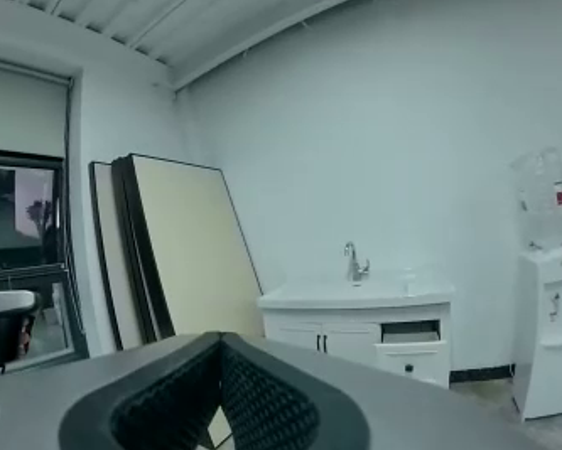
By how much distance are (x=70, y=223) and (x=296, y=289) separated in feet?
5.521

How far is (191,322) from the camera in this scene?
4.480 feet

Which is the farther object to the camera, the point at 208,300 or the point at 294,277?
the point at 294,277

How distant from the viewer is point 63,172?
55.76 inches

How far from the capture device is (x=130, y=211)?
4.589ft

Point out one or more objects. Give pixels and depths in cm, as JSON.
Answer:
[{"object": "open drawer", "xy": [414, 334], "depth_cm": 120.1}]

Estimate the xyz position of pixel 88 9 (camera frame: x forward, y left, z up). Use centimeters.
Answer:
(114.6, 132.6, 159.5)

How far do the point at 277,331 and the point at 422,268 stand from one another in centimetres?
99.4

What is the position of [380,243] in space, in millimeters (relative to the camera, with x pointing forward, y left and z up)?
(1702, -666, -126)

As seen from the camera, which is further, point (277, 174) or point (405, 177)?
point (277, 174)

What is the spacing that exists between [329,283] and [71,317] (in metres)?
1.927

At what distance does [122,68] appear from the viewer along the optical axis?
1.702 metres

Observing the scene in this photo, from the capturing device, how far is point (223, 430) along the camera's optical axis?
4.114 feet

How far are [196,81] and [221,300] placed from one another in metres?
2.136

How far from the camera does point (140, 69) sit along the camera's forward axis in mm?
1861

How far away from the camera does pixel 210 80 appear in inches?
86.94

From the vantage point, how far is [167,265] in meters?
1.365
